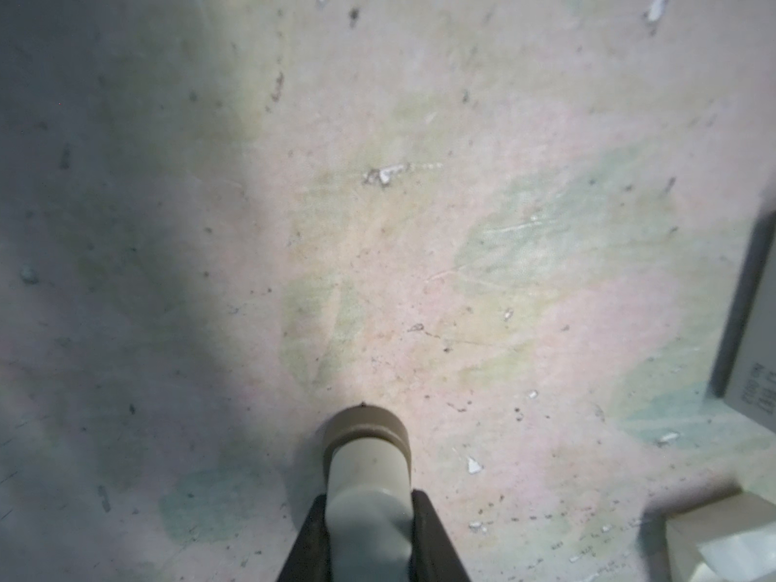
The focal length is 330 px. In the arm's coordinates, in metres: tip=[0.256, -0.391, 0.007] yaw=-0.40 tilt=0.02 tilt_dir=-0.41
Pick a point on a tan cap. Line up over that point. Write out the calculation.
Tan cap: pixel (366, 453)
Where the gripper would land: (365, 506)
Gap right in the image ≈ 0.000 m
Gap up in the image ≈ 0.021 m
Image right, in the arm's axes = (cos(yaw), sin(yaw)) = (cos(-0.40), sin(-0.40)) = (0.921, -0.389)
Image up, in the arm's axes = (-sin(yaw), cos(yaw)) = (0.389, 0.921)
Move = gap right × image right + gap up × image up = 0.000 × (0.921, -0.389) + 0.021 × (0.389, 0.921) = (0.008, 0.019) m
New position = tip + move = (0.256, -0.391) + (0.008, 0.019) = (0.264, -0.372) m
Distance to move = √(0.008² + 0.019²) = 0.021 m
Lined up before the move (within 0.02 m)? 0.021 ≥ 0.02, so no
